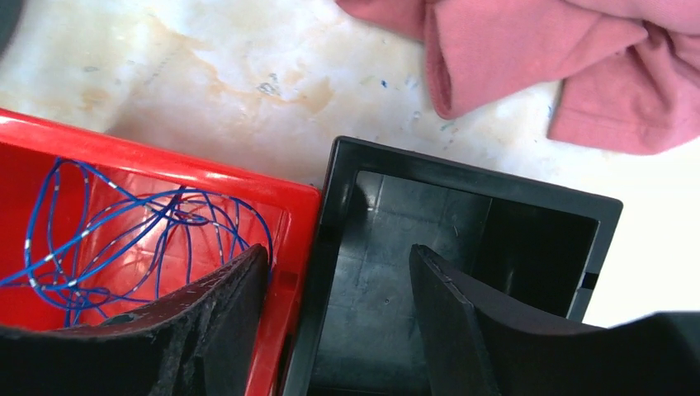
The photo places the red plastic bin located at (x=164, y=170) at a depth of 11.1 cm.
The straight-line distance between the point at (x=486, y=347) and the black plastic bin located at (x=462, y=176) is 7.0 cm.
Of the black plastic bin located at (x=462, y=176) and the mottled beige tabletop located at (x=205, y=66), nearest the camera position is the black plastic bin.
